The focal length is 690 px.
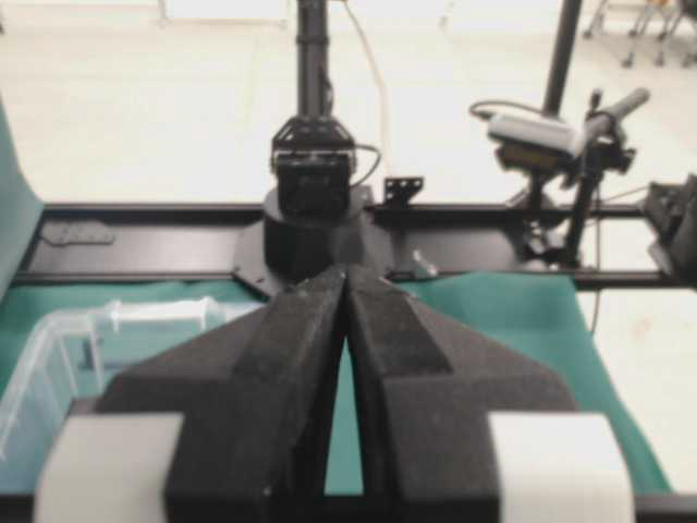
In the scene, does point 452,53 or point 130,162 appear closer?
point 130,162

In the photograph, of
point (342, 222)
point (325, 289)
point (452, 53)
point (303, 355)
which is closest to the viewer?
point (303, 355)

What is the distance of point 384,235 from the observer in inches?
33.56

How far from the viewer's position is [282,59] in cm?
269.3

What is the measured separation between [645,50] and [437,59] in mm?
1132

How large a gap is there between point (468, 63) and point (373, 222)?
205.7 centimetres

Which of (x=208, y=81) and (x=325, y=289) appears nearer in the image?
(x=325, y=289)

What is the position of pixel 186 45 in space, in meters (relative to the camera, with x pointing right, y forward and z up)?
(-0.603, 2.765, 0.845)

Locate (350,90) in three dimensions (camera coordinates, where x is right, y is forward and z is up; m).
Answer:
(0.046, 2.566, 0.613)

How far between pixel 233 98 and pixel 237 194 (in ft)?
2.008

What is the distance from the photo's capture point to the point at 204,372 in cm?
9.2

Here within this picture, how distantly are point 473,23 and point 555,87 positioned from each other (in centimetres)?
225.5

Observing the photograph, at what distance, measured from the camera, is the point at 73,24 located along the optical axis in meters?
2.888

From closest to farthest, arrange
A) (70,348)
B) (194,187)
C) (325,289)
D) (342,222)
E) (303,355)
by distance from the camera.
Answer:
(303,355)
(325,289)
(70,348)
(342,222)
(194,187)

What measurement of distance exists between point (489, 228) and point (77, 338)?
1.827 ft

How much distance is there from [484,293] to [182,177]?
1.369m

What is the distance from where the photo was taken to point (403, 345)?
10.6cm

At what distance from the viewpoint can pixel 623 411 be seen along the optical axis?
0.660 m

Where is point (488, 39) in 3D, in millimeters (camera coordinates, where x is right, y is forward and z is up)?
(654, 3002, 941)

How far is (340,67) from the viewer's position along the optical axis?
2.753m

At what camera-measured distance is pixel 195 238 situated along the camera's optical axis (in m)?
0.859

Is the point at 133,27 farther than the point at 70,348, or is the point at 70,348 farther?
the point at 133,27

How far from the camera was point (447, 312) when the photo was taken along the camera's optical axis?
77.0 centimetres
